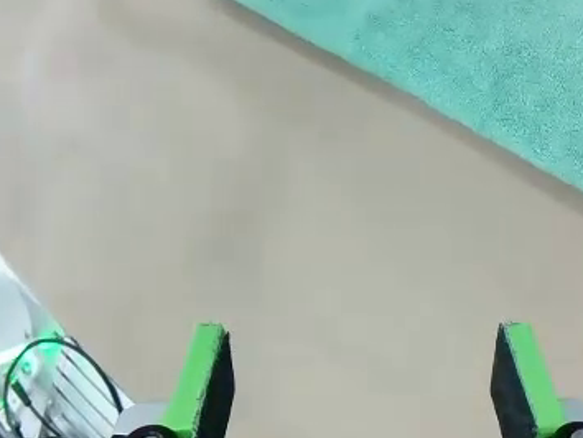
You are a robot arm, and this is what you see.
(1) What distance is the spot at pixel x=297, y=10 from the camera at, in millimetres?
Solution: 367 mm
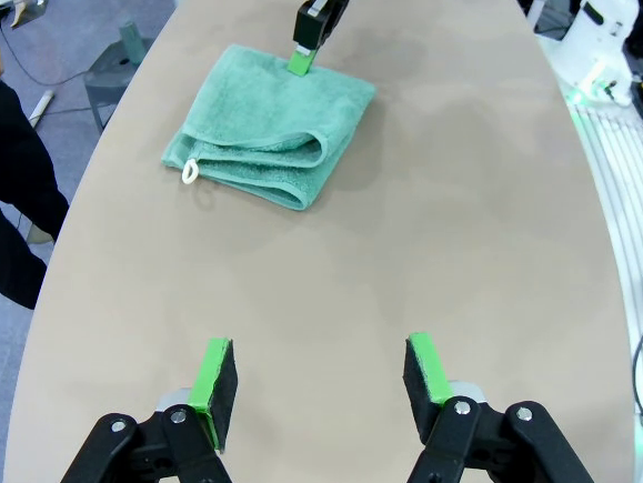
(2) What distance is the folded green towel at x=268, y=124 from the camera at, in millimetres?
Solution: 417 mm
